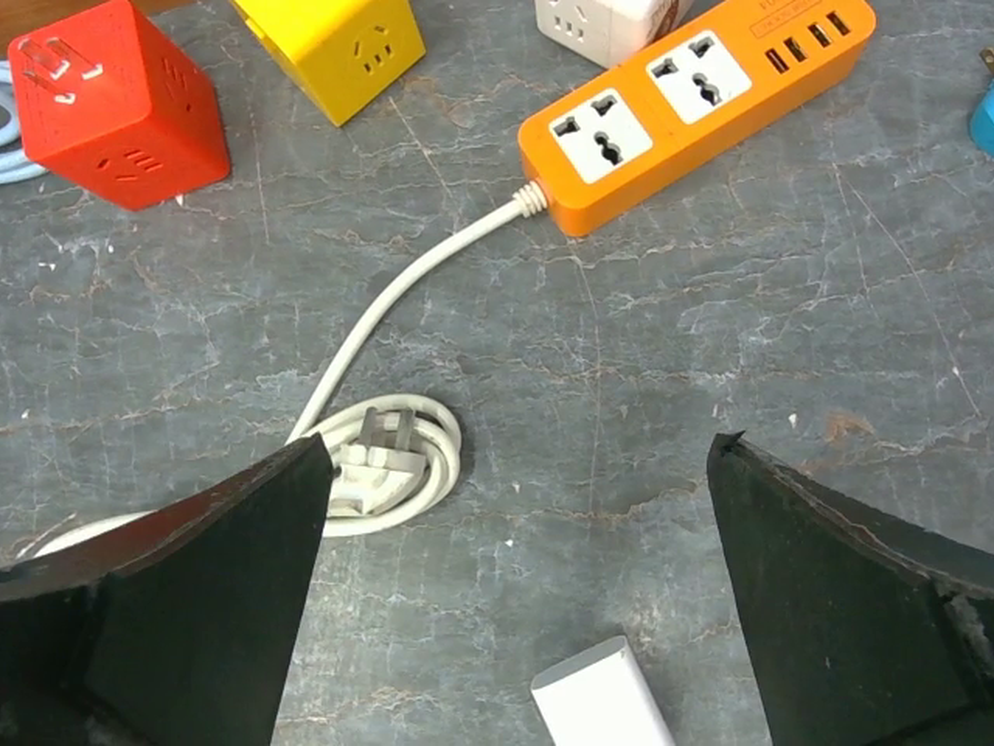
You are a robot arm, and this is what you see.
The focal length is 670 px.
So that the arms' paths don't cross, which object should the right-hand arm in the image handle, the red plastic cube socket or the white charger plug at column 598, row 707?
the white charger plug
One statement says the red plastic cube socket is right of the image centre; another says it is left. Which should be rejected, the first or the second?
the first
